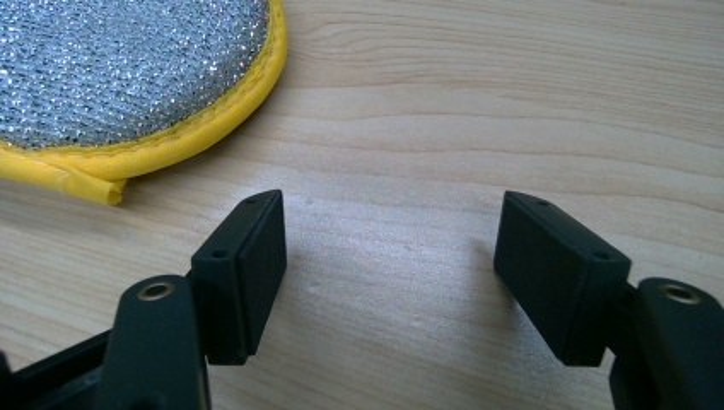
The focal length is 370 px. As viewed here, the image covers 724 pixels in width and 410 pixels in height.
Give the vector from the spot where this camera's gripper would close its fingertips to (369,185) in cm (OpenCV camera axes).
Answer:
(-0.6, -1.3, 0.8)

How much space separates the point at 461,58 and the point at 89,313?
15.3 cm

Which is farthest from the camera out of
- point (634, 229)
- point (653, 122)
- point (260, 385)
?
point (653, 122)

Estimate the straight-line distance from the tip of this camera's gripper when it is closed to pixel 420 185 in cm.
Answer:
1.9

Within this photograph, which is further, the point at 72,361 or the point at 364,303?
the point at 364,303

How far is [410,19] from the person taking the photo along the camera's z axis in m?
0.161

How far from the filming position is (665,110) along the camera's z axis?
137 millimetres

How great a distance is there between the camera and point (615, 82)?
144mm

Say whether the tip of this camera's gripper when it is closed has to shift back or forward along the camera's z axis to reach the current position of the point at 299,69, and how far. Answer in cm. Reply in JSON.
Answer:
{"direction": "forward", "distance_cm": 3.3}

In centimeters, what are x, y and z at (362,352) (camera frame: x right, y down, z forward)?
(0.0, 3.9, 9.7)

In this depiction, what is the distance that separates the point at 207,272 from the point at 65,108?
0.249ft

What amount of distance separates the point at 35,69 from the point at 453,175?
0.127 meters

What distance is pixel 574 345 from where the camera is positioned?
0.224 feet

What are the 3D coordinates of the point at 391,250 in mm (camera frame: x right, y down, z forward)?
(9, 14, 110)

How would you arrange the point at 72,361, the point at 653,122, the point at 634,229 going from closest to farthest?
the point at 72,361, the point at 634,229, the point at 653,122

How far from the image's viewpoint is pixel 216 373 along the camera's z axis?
0.091 meters

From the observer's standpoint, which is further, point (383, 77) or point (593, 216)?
point (383, 77)

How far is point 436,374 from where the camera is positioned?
0.094m

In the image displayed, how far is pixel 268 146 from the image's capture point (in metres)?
0.128

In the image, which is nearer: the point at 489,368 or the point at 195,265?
the point at 195,265

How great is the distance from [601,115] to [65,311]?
0.603ft

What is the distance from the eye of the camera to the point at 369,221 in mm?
115

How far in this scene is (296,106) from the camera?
136mm

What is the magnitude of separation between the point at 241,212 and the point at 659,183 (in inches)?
5.20

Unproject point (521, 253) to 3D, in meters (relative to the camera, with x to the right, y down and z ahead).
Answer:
(0.036, 0.011, 0.082)

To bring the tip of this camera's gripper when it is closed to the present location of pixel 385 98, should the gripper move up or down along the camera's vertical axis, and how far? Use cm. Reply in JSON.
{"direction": "up", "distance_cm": 4.6}
